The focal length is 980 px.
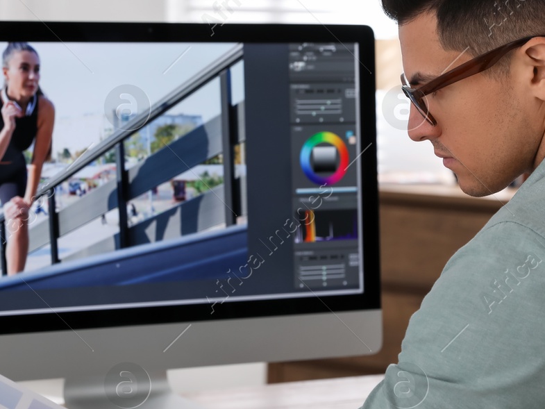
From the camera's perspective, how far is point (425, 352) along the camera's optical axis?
2.75ft

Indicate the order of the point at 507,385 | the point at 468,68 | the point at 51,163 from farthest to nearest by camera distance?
the point at 51,163, the point at 468,68, the point at 507,385

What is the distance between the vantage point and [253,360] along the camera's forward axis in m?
1.52

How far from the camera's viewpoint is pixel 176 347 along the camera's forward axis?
1.48 metres

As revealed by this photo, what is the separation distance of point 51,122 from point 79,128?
0.13 ft

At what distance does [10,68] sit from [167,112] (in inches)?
9.2

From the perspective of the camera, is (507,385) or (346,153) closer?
(507,385)

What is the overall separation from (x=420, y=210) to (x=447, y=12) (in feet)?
5.53

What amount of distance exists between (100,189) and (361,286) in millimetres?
448

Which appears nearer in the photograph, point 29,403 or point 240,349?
point 29,403

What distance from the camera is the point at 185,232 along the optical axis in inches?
58.3

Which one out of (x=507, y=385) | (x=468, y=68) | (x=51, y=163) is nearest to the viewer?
(x=507, y=385)

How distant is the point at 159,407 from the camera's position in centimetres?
152

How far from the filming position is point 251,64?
152 centimetres

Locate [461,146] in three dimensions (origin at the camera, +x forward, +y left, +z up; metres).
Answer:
(1.01, -0.19, 0.06)

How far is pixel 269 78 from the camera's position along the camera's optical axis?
5.01 feet

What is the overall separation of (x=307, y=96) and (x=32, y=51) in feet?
1.39

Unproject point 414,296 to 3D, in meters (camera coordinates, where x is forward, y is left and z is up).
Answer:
(2.67, -0.39, -0.25)

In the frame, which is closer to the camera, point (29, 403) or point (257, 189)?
point (29, 403)

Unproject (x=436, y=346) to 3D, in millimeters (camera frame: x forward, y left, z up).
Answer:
(833, -140, -121)

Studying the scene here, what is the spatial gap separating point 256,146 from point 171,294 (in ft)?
0.86

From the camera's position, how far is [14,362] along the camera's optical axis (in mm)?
1398

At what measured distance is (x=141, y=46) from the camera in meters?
1.46
